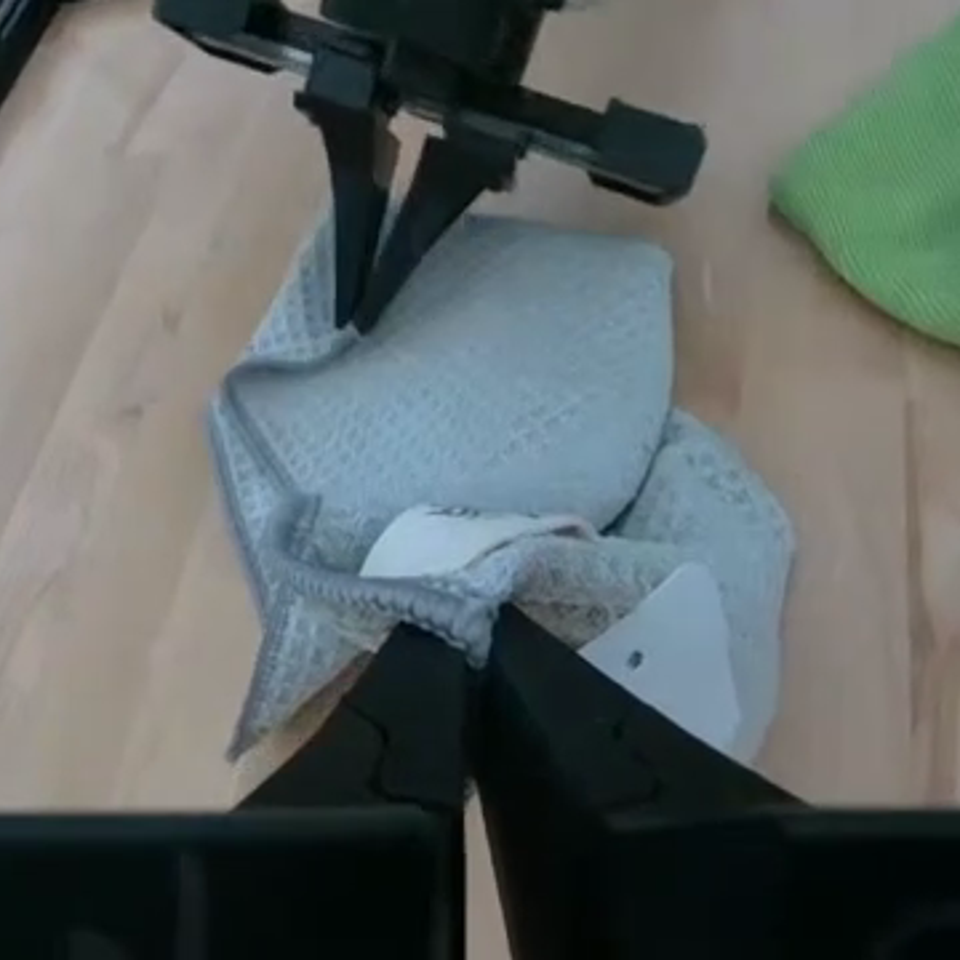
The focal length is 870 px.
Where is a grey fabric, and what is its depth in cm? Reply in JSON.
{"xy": [489, 409], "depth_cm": 29.0}
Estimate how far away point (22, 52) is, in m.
0.545
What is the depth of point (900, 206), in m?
0.277
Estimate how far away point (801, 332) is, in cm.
28.3
